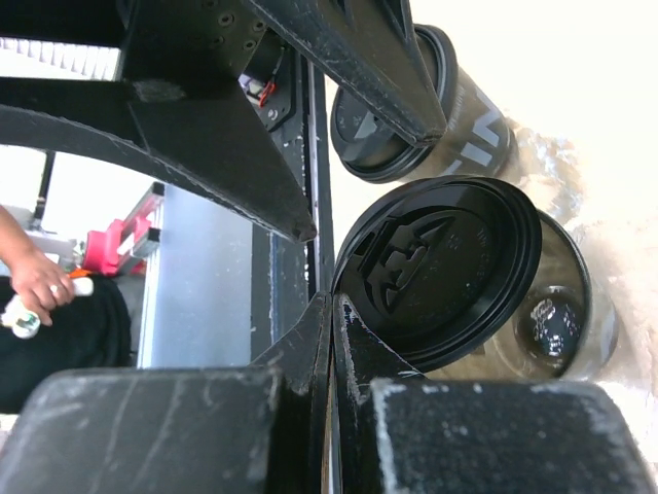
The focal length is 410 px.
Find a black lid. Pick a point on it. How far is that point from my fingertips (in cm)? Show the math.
Where the fingertips would meet: at (333, 302), depth ~ 14.9 cm
Black lid: at (437, 262), depth ~ 16.5 cm
Ahead = object depth - fingertip depth = 16.5 - 14.9 = 1.6 cm
Right of the fingertips ~ 4.2 cm
Down from the fingertips ~ -1.4 cm
Total distance = sqrt(ahead**2 + right**2 + down**2) = sqrt(1.6**2 + 4.2**2 + (-1.4)**2) = 4.7 cm
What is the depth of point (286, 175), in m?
0.169
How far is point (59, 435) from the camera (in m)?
0.031
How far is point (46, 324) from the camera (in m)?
0.843
